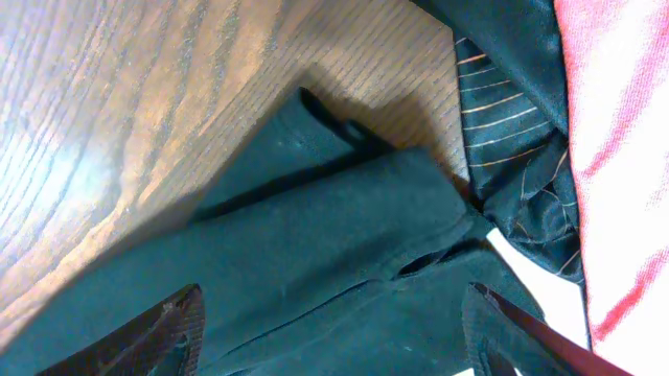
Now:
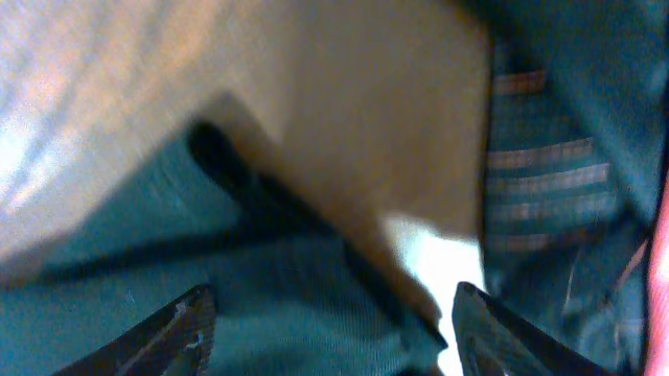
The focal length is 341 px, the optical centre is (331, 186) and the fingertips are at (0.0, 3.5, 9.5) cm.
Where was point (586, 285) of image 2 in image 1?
[533, 182]
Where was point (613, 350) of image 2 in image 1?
[563, 223]
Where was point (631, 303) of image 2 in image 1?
[566, 189]
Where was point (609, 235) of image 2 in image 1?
[545, 147]
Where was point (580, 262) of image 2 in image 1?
[529, 168]
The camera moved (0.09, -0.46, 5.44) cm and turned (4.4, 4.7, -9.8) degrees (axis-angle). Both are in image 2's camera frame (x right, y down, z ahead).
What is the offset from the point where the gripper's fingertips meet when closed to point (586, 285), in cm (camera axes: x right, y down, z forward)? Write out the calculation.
In image 1: (533, 182)
Lens distortion: small
Corrected for the turn = (533, 182) rotated by (-4.4, -4.7, 9.8) degrees = (494, 239)
Parallax in x = 494 - 586 = -92 px
Pixels from centre = 494 - 331 = 163 px
Depth = (focal length · move right - pixels from centre · move ahead) / parallax = (341 · 0.09 - 163 · 5.44) / (-92) = (30.69 - 886.72) / (-92) = -856.03 / (-92) = 9.3 cm
Right of the camera ≈ 7.1 cm
Down from the camera ≈ 2.8 cm
From the fingertips = (right, down, depth) - fingertips = (7.1, 2.8, 9.3) - (0.0, 3.5, 9.5) = (7.1, -0.7, -0.2) cm
Is that point where the fingertips would close? no
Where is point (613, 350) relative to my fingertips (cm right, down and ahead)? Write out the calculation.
In image 1: (563, 223)
Lens distortion: small
Corrected for the turn = (563, 223) rotated by (-4.4, -4.7, 9.8) degrees = (516, 283)
Parallax in x = 516 - 613 = -97 px
Pixels from centre = 516 - 331 = 185 px
Depth = (focal length · move right - pixels from centre · move ahead) / parallax = (341 · 0.09 - 185 · 5.44) / (-97) = (30.69 - 1006.4) / (-97) = -975.71 / (-97) = 10.1 cm
Right of the camera ≈ 8.5 cm
Down from the camera ≈ 4.9 cm
From the fingertips = (right, down, depth) - fingertips = (8.5, 4.9, 10.1) - (0.0, 3.5, 9.5) = (8.5, 1.4, 0.6) cm
Is that point where the fingertips would close? no
